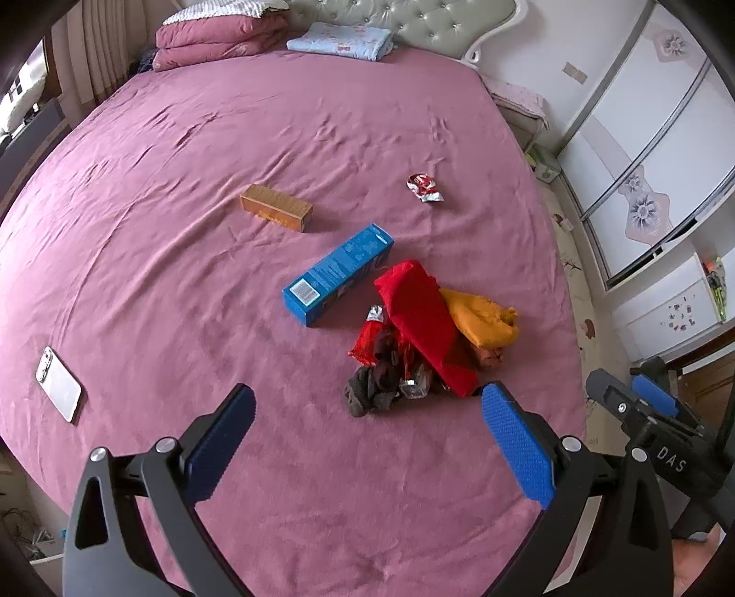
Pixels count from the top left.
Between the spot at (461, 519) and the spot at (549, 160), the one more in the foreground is the spot at (461, 519).
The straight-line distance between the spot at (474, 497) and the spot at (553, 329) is 0.346 m.
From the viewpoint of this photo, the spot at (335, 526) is 0.273 m away.
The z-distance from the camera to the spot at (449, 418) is 0.357 m.
